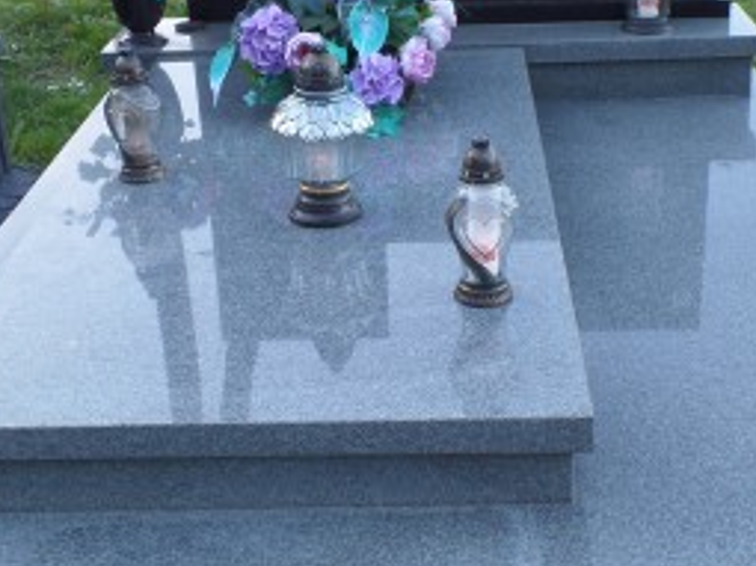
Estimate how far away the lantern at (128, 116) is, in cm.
277.4
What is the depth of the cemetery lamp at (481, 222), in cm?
218.9
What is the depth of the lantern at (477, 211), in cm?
218.9
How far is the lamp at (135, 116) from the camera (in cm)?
277.4
